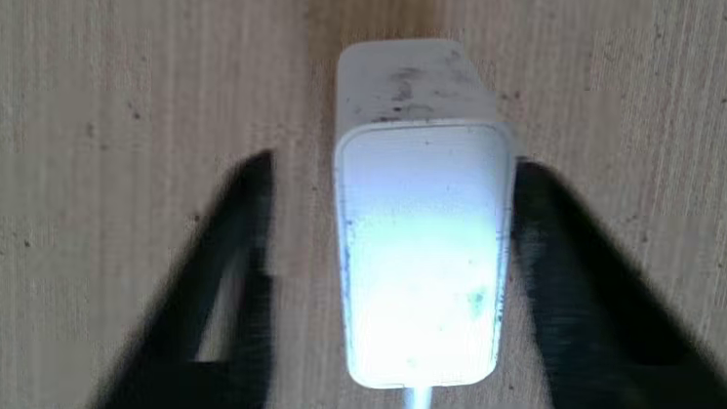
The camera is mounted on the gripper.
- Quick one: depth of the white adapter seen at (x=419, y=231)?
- About 10.1 centimetres
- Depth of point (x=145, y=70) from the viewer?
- About 15.0 centimetres
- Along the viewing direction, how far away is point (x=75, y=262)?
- About 16.0 centimetres
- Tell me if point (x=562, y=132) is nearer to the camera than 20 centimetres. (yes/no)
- Yes
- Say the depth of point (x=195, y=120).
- About 15.3 centimetres
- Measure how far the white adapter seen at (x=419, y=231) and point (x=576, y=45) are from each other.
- About 7.9 centimetres
